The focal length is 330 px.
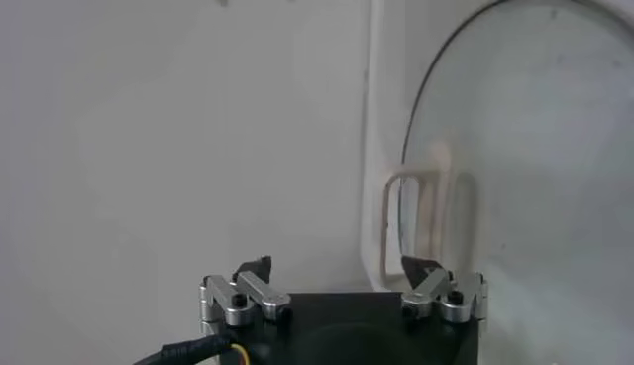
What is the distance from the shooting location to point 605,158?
0.137 metres

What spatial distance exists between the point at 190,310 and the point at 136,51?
486 mm

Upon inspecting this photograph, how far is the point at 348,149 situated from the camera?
1.945 feet

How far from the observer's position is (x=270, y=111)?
0.565 m

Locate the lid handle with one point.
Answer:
(420,216)

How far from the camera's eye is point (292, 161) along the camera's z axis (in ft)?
1.936

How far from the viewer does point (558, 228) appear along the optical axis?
0.162 m

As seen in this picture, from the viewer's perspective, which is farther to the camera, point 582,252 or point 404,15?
point 404,15

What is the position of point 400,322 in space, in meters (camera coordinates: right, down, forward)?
(0.039, 0.062, 0.150)

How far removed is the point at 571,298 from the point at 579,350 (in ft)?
0.078

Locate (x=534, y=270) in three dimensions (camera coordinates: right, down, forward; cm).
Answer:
(11.9, 4.5, 17.8)

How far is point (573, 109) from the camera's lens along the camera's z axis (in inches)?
6.00

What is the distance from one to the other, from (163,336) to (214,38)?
1.910 feet

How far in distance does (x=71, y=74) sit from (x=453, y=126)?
59.1 cm

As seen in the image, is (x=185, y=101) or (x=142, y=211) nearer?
(x=185, y=101)

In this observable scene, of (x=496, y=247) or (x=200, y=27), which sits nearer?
(x=496, y=247)

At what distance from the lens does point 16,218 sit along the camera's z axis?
22.66 inches

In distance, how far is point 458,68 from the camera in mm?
248
